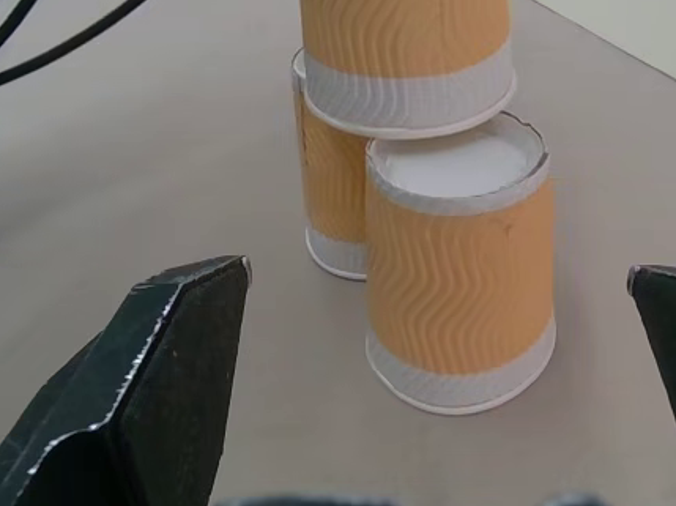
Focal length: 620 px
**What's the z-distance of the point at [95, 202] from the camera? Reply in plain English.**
33.1 centimetres from the camera.

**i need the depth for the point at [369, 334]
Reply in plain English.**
Maybe 22.5 centimetres.

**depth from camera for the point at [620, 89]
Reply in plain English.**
About 35.7 centimetres from the camera.

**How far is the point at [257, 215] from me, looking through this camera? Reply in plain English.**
Estimated at 30.8 centimetres.

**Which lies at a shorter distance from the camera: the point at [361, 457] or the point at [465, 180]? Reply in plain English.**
The point at [465, 180].

